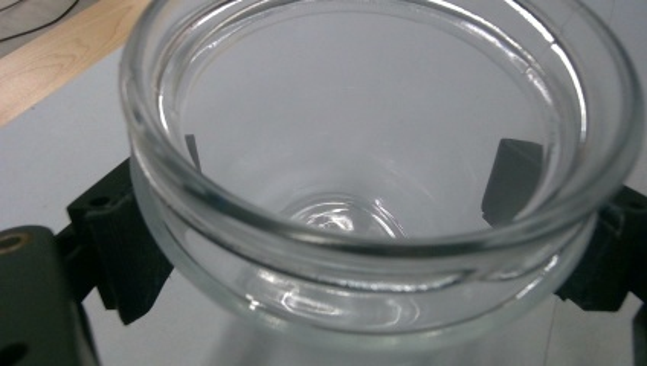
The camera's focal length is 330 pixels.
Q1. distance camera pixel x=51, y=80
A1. approx. 8.8 inches

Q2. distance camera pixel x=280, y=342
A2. approx. 5.2 inches

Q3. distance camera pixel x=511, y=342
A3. approx. 5.2 inches

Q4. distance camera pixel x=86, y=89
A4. approx. 8.0 inches

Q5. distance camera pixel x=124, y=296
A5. approx. 2.8 inches

